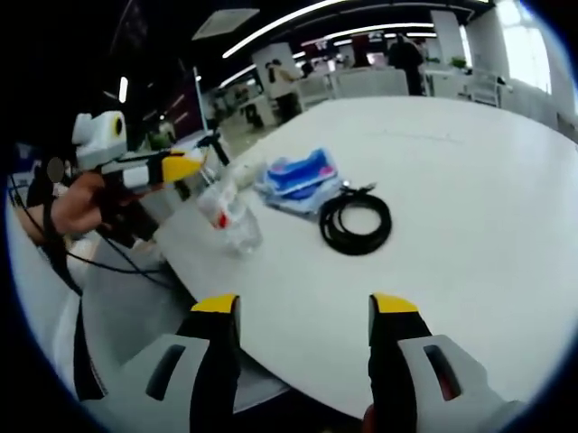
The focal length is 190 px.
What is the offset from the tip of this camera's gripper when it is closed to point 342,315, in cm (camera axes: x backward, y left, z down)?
(-5.4, -3.6, 5.7)

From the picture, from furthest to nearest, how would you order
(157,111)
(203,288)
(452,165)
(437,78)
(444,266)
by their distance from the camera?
(157,111) > (437,78) > (452,165) > (203,288) > (444,266)

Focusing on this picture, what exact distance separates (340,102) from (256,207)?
896 millimetres

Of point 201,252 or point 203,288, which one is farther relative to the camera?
point 201,252

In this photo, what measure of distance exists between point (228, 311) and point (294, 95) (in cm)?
358.1

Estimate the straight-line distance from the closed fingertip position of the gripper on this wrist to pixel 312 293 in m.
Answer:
0.095

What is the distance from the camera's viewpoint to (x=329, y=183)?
346 mm

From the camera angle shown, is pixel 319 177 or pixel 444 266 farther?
pixel 319 177

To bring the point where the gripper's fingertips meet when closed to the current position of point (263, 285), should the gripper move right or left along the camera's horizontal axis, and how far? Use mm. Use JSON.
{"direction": "left", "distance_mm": 59}

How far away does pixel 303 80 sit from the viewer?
2423mm

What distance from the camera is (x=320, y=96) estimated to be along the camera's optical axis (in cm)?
254.5

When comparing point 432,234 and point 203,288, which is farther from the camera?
point 203,288

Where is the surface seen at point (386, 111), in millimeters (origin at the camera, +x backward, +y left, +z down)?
(-628, -351, -398)

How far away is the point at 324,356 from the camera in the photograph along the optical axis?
15.1 cm

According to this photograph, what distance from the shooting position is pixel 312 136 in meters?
0.608

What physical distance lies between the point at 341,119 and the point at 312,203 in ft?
1.692

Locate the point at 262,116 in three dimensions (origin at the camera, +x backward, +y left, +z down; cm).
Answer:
(-392.0, 82.2, -215.3)

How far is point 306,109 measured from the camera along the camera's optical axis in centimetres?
271.2

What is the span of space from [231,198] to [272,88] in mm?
3495

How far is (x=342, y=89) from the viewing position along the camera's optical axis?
1018mm

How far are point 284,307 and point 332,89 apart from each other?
316.3cm

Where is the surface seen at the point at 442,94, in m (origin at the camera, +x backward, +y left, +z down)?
(-1.824, -2.131, -1.744)

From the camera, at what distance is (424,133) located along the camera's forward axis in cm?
41.7

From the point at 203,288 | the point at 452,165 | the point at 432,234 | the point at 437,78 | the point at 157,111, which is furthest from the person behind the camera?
the point at 157,111

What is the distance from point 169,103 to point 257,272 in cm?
84.8

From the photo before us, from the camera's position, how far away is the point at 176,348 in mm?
49

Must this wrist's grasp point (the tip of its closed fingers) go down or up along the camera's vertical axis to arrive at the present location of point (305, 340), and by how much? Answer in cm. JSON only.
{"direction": "down", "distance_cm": 8.3}
